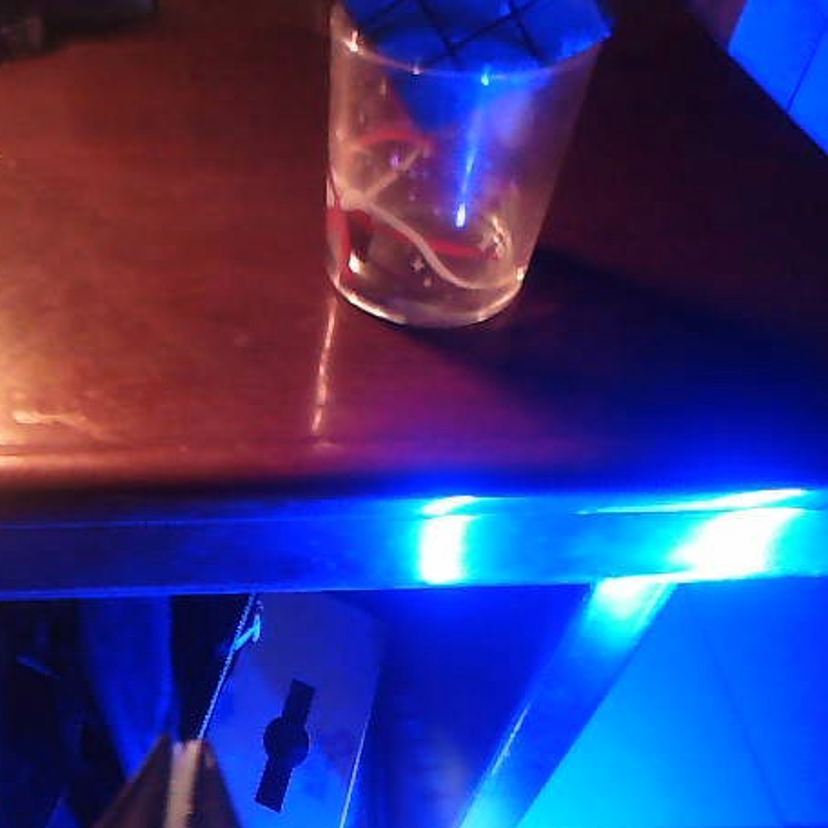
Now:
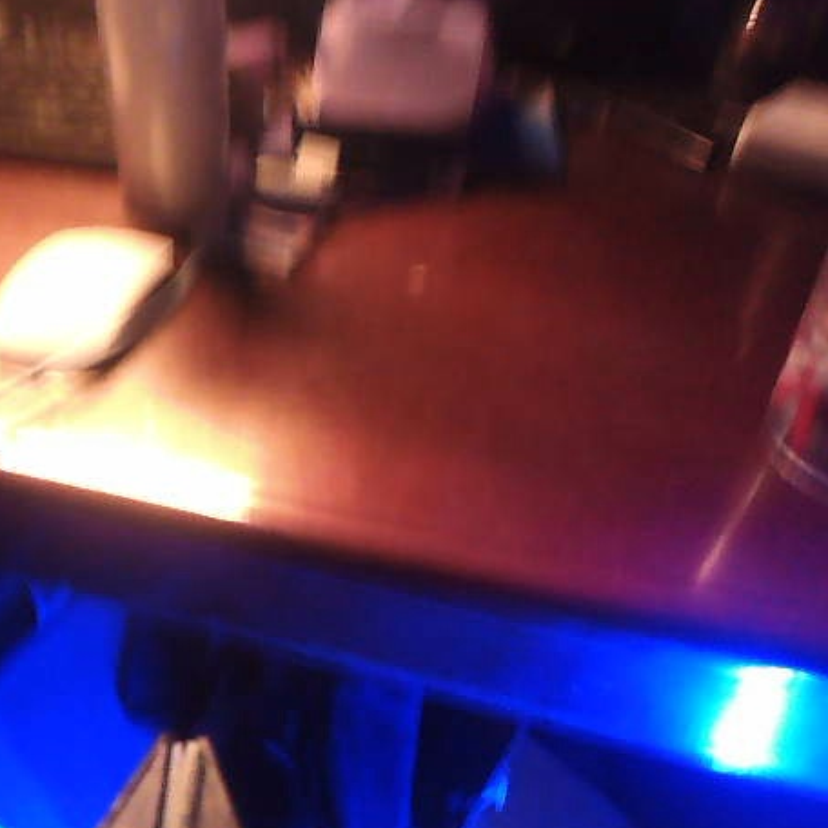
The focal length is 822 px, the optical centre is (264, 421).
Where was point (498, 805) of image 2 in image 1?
[255, 640]
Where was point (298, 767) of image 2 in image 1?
[56, 670]
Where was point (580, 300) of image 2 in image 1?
[173, 146]
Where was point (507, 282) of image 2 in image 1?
[98, 137]
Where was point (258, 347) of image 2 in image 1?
out of view
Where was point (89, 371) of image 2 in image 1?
out of view
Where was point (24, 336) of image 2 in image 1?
out of view
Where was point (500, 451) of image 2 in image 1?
[89, 328]
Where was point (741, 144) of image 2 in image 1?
out of view
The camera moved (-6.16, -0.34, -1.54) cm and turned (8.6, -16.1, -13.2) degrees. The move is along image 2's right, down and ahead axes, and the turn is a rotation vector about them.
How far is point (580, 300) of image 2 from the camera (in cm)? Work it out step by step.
In image 1: (173, 146)
Lens distortion: small
Without the rotation = (173, 146) rotated by (-8.6, 16.1, 13.2) degrees = (454, 287)
Parallax in x = 454 - 580 = -126 px
Pixels from centre = 454 - 264 = 190 px
Depth = (focal length * move right - pixels from centre * move ahead) / parallax = (822 * (-6.16) - 190 * (-1.54)) / (-126) = (-5063.52 - (-292.6)) / (-126) = -4770.92 / (-126) = 37.9 cm
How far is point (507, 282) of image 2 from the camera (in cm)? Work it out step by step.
In image 1: (98, 137)
Lens distortion: small
Without the rotation = (98, 137) rotated by (-8.6, 16.1, 13.2) degrees = (384, 268)
Parallax in x = 384 - 507 = -123 px
Pixels from centre = 384 - 264 = 120 px
Depth = (focal length * move right - pixels from centre * move ahead) / parallax = (822 * (-6.16) - 120 * (-1.54)) / (-123) = (-5063.52 - (-184.8)) / (-123) = -4878.72 / (-123) = 39.7 cm
